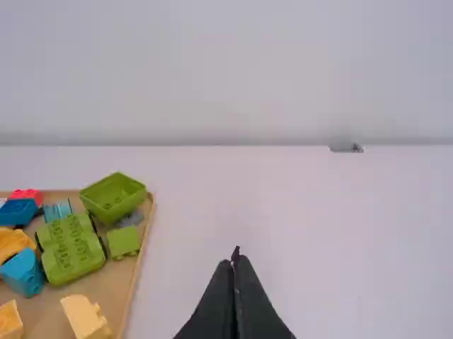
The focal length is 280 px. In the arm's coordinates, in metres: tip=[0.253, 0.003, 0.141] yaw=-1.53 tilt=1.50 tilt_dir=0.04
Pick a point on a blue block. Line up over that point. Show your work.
Blue block: pixel (23, 272)
Going straight down, the gripper lands: below the image
Offset right in the image ≈ -0.204 m
Offset up in the image ≈ 0.117 m
Image right, in the arm's axes = (cos(yaw), sin(yaw)) = (cos(-1.53), sin(-1.53)) = (0.041, -0.999)
Image up, in the arm's axes = (-sin(yaw), cos(yaw)) = (0.999, 0.041)
Move = offset right * image right + offset up * image up = -0.204 * (0.041, -0.999) + 0.117 * (0.999, 0.041) = (0.109, 0.209) m
New position = tip + move = (0.253, 0.003) + (0.109, 0.209) = (0.362, 0.212) m
Length of the move = sqrt(0.109^2 + 0.209^2) = 0.236 m
Lined up before moving (within 0.02 m)? 0.236 >= 0.02, so no
